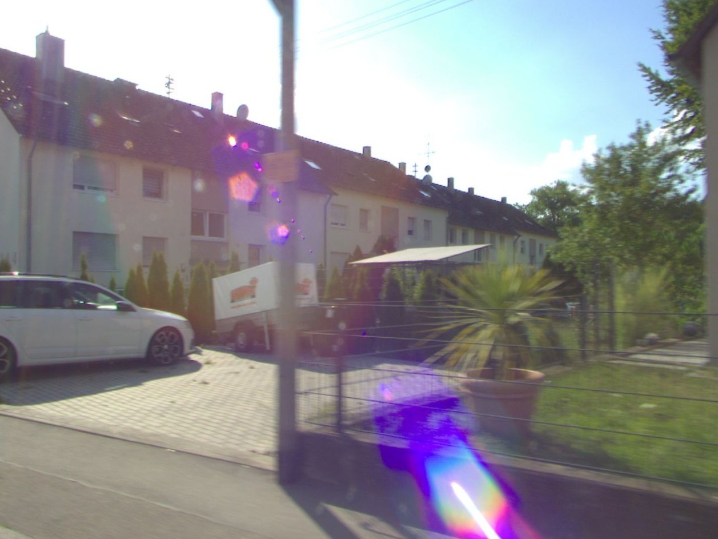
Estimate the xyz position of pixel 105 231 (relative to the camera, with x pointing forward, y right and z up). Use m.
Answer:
(20.28, -9.45, 1.38)

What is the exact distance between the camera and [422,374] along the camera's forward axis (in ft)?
29.8

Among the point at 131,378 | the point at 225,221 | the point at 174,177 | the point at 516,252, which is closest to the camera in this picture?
the point at 131,378

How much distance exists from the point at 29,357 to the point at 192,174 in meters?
16.9

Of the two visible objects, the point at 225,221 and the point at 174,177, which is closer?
the point at 174,177

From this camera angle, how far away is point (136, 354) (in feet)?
28.9

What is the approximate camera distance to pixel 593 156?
13697 millimetres

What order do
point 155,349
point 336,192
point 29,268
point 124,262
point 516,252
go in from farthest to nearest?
point 516,252 → point 336,192 → point 124,262 → point 29,268 → point 155,349

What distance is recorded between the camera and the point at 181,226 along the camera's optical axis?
22.9 m

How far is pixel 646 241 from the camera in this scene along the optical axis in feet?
42.7

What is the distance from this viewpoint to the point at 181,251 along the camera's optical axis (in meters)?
23.0

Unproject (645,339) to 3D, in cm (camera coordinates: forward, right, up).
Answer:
(1020, 501, -118)

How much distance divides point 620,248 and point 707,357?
211 inches

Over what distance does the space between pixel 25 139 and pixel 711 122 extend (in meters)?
19.0

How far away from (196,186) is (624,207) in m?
17.1

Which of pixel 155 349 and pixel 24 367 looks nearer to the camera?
pixel 24 367

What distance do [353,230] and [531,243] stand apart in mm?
34688

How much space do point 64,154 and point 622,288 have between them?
17.9m

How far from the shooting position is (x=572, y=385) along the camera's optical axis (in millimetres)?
6290

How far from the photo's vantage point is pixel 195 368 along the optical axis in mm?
9335

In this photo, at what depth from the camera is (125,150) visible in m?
20.6

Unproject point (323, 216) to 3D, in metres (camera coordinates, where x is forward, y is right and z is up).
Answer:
(30.19, -2.01, 2.77)
